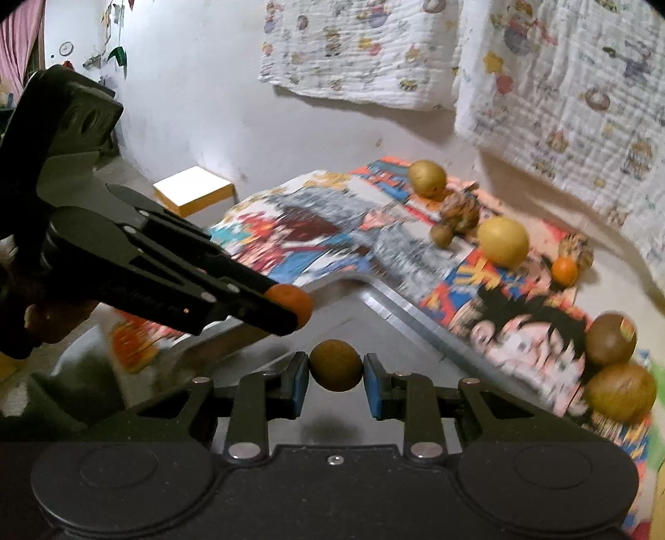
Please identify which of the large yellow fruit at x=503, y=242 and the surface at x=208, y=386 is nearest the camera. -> The surface at x=208, y=386 is nearer the lens.
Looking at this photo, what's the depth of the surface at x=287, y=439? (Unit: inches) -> Estimated at 7.0 in.
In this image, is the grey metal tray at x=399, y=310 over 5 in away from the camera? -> yes
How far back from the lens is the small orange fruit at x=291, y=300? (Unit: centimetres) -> I'd estimate 19.4 cm.
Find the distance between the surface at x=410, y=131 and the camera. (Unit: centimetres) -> 48.8 cm or so.
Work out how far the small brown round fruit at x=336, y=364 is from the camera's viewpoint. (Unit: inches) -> Roughly 5.6 in from the viewpoint.
